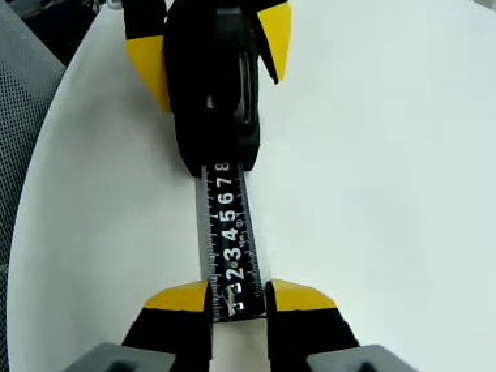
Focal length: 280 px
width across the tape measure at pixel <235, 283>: 2 cm
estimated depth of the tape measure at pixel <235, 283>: 11 cm
